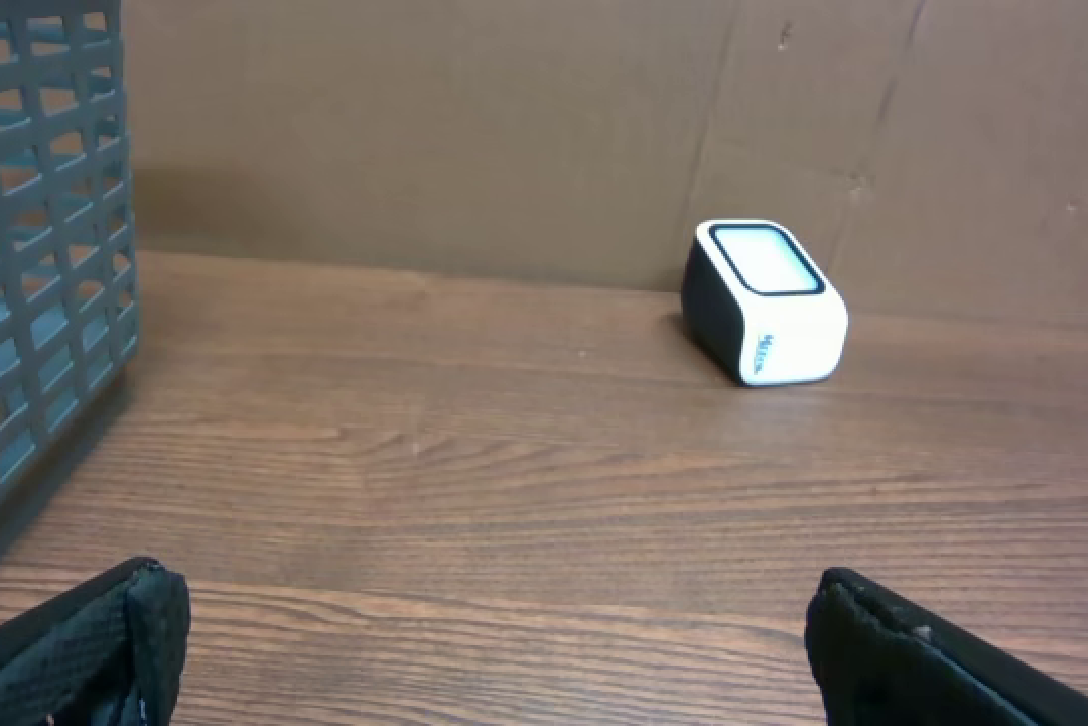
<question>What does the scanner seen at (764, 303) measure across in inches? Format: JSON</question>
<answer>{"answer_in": 4.8}</answer>
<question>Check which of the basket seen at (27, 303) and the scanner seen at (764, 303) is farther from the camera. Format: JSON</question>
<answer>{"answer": "scanner"}</answer>
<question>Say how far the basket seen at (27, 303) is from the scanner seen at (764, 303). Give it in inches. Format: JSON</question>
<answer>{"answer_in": 17.1}</answer>
